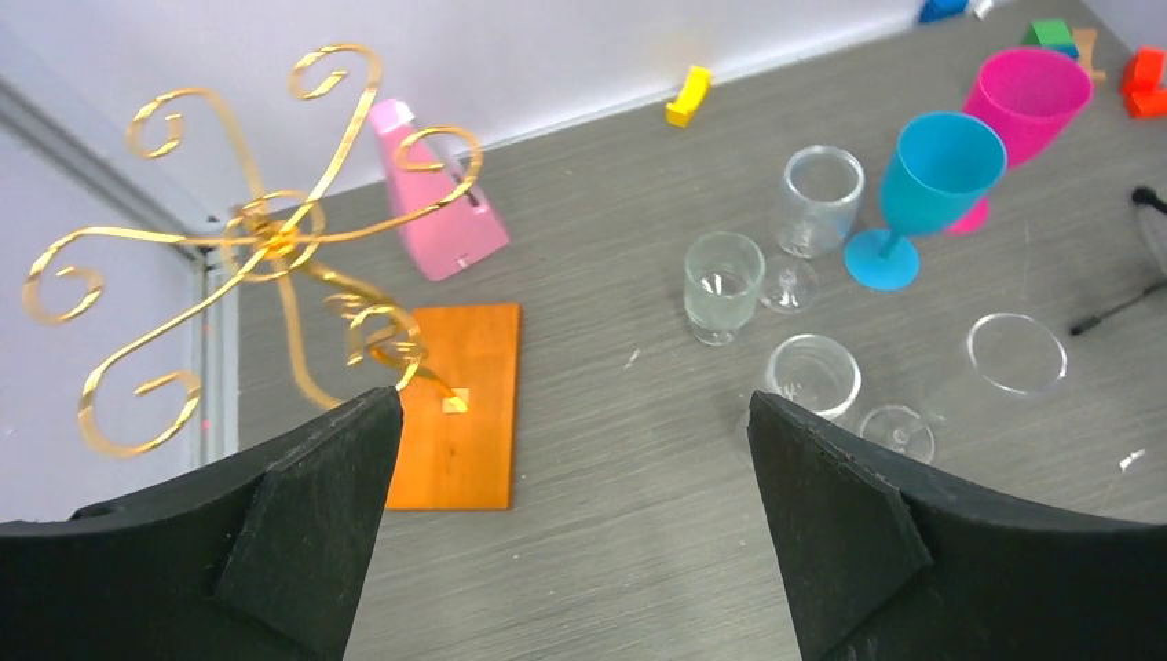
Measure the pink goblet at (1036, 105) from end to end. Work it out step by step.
Actual span ≈ 8.9 cm
Endpoints: (995, 55), (1059, 134)
Span in the image = sqrt((1059 - 995)^2 + (134 - 55)^2) = 102 px
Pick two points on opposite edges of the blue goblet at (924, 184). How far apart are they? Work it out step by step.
Actual span ≈ 18.2 cm
Endpoints: (851, 271), (980, 119)
Span in the image = sqrt((980 - 851)^2 + (271 - 119)^2) = 199 px
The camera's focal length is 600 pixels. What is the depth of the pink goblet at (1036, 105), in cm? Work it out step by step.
Depth = focal length * actual span / span in the image = 600 * 8.9 / 102 = 52.4 cm
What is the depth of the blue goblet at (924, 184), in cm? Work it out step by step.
Depth = focal length * actual span / span in the image = 600 * 18.2 / 199 = 54.9 cm
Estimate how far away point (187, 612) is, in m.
0.070
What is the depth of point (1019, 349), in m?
0.370
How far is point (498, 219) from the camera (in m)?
0.707
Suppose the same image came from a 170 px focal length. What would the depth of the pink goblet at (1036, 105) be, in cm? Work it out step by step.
Depth = focal length * actual span / span in the image = 170 * 8.9 / 102 = 14.8 cm
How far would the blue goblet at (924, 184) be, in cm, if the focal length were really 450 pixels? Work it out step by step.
Depth = focal length * actual span / span in the image = 450 * 18.2 / 199 = 41.2 cm
